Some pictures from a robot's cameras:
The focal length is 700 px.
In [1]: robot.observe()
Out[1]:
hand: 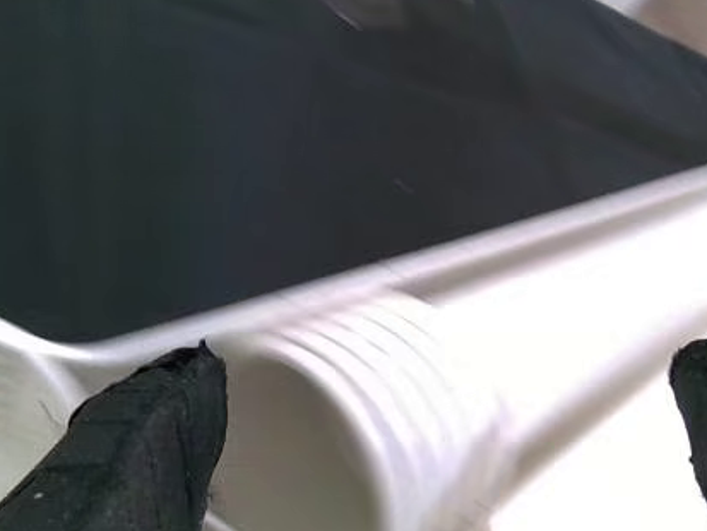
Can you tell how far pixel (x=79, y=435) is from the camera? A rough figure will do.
It's about 78 mm away.
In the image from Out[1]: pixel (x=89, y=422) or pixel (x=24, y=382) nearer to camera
pixel (x=89, y=422)
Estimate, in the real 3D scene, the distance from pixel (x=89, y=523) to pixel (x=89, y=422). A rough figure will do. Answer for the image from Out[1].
I get 17 mm.
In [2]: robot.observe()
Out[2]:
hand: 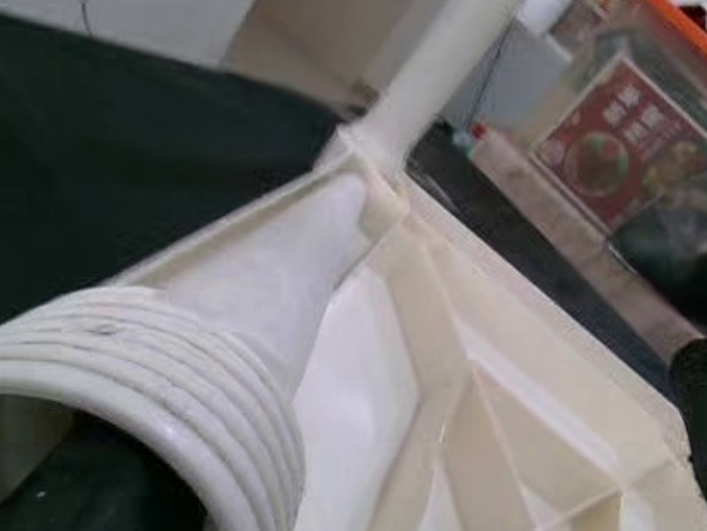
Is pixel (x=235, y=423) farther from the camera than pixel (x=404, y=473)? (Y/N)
N.
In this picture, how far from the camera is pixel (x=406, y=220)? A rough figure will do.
Depth: 379 mm.
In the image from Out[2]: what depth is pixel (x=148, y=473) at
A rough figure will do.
Estimated at 68 mm.
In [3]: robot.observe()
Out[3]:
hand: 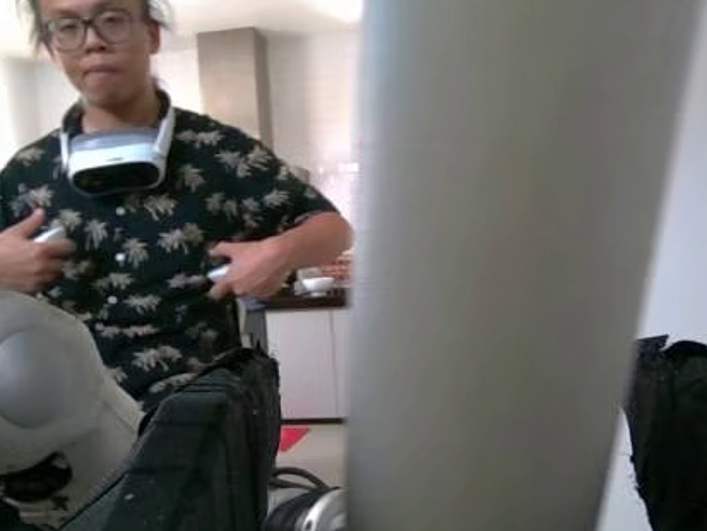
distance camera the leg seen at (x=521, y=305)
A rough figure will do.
It's roughly 69 mm from the lens.
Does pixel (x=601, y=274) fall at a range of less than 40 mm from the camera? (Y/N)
N.
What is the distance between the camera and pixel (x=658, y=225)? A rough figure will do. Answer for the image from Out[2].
About 918 mm from the camera.
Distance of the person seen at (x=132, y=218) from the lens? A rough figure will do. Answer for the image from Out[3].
Maybe 1024 mm.
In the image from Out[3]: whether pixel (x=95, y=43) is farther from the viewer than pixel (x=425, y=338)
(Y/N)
Y.
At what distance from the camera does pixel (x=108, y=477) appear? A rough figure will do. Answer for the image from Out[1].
Pixel (x=108, y=477) sits about 71 mm away.
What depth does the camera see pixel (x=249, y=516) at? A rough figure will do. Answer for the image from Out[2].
It's roughly 71 mm from the lens.
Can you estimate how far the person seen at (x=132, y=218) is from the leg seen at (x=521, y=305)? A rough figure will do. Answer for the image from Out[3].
Just about 1014 mm.
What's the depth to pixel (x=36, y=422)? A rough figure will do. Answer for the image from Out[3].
About 285 mm from the camera.
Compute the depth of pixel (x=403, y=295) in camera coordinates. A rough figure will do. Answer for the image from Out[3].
Its depth is about 73 mm.
